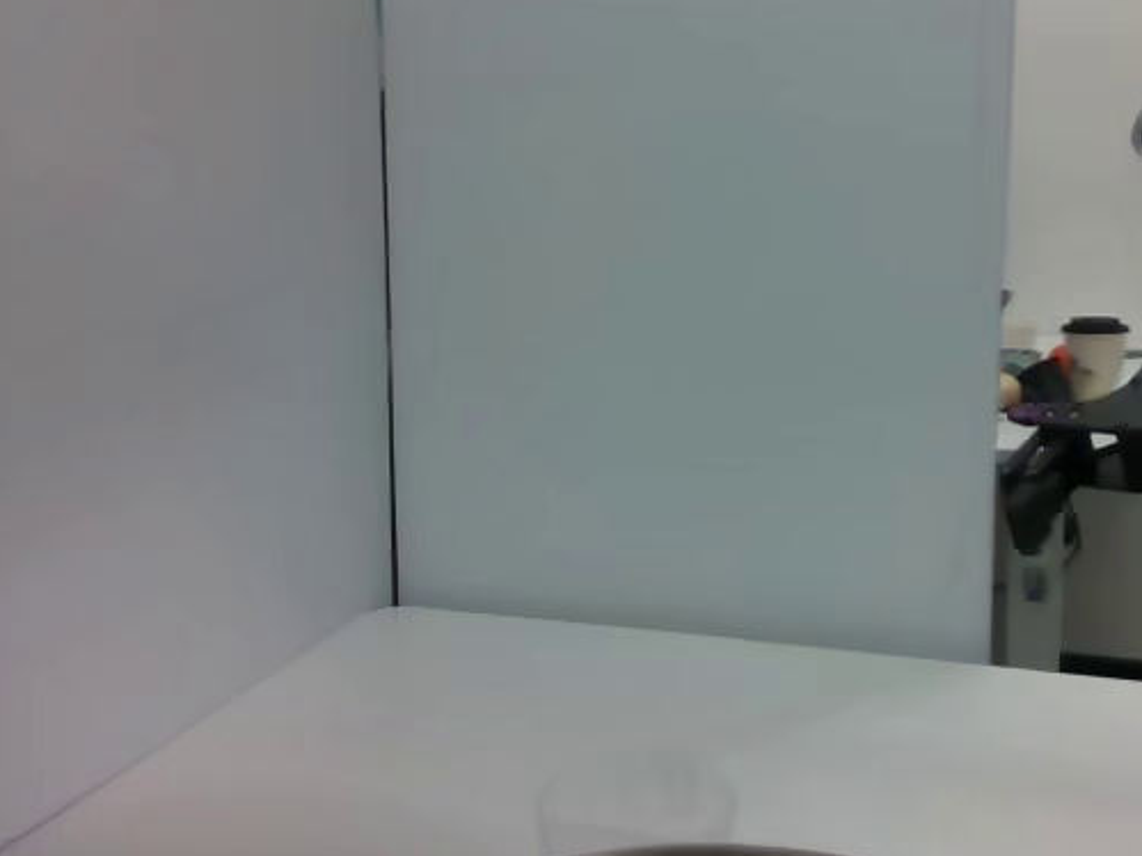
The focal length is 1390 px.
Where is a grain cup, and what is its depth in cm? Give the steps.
Pixel: (637, 806)
Opposite edges: (538, 810), (734, 790)
Size in the image = sqrt((734 - 538)**2 + (810 - 790)**2) = 197 px
Real size ~ 9.5 cm
Distance = focal length * real size / size in the image = 1390 * 9.5 / 197 = 67.0 cm
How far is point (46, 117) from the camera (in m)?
0.630
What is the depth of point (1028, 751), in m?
0.722
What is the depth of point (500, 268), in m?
0.937
